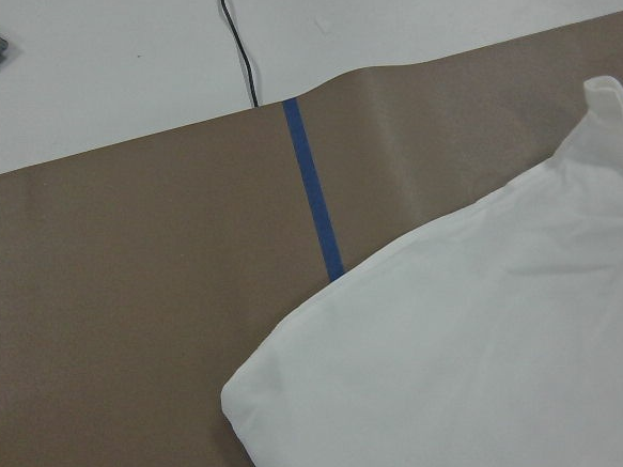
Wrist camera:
Seen from the camera, the surface at 331,33 lies at a depth of 0.507 metres.
In the comparison between the surface at 100,32 and the surface at 441,332, the closer to the camera is the surface at 441,332.
The distance from the camera to the surface at 597,199 is 0.302 metres.
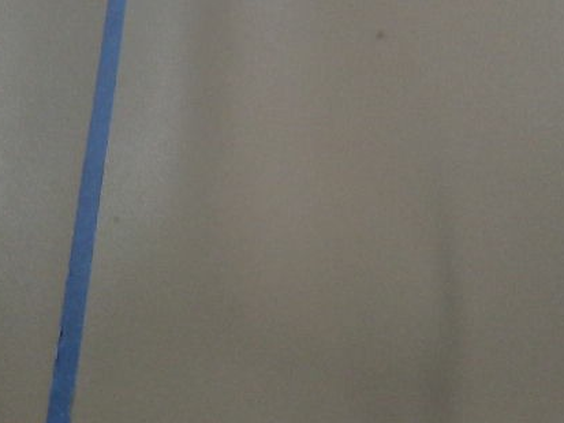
Seen from the camera, the surface at 157,234 lies at a depth of 0.253 metres.
In the comparison between the surface at 307,385 and the surface at 146,67, the closer to the camera is the surface at 307,385.
The distance from the camera to the surface at 280,105 is 0.261 metres.
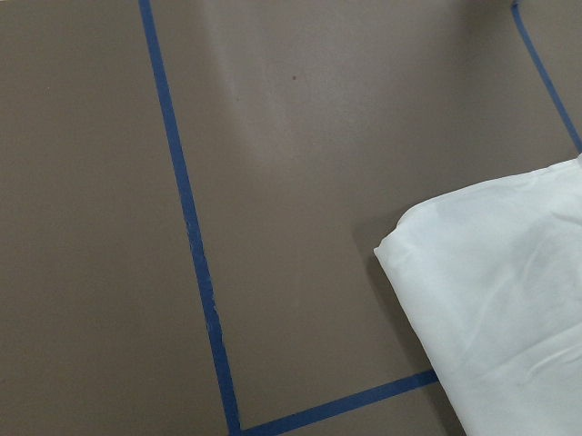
Seen from the camera, the surface at 446,196 lies at a depth of 0.385 metres.
In the comparison between the surface at 309,416 and the surface at 579,344, the closer to the camera is the surface at 309,416.
The distance from the camera to the surface at 463,366 is 0.337 metres.
